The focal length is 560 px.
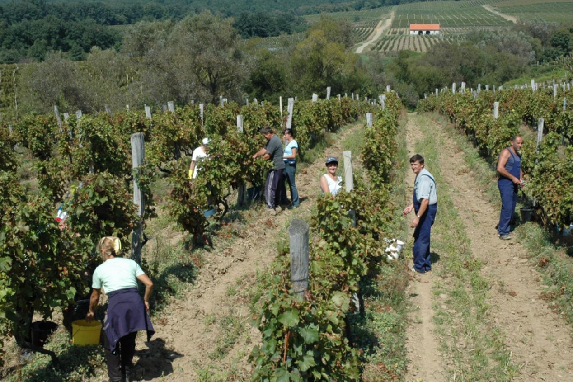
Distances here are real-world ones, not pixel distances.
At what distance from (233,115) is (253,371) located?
1404 centimetres

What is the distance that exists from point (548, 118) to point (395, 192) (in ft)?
27.1

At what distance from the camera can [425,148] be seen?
17246 millimetres

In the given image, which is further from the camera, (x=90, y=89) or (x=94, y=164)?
(x=90, y=89)

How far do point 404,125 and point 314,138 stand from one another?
29.2 ft

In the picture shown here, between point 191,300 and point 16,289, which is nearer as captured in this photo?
point 16,289

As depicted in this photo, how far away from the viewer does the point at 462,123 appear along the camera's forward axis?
20.1 metres

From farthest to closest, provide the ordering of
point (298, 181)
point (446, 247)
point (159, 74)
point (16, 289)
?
point (159, 74) → point (298, 181) → point (446, 247) → point (16, 289)

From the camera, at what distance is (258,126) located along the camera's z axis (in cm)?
1526

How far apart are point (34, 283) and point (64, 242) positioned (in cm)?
67

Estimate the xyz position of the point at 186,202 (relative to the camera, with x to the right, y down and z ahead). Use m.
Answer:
(-1.47, 0.17, 8.18)

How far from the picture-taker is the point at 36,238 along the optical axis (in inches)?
207

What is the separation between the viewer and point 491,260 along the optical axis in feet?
26.9

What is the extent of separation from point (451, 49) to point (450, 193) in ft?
186

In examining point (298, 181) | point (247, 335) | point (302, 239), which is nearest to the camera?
point (302, 239)

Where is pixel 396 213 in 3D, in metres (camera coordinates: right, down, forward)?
(2.00, 0.41, 10.10)

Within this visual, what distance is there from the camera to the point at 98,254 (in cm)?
617

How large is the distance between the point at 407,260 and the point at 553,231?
246 cm

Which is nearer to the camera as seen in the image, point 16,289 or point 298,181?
point 16,289

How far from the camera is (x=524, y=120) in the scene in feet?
70.1

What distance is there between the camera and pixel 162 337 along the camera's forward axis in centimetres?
621

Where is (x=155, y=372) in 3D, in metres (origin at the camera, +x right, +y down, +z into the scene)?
(-1.29, 1.79, 5.50)

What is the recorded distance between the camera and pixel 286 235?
8.94m
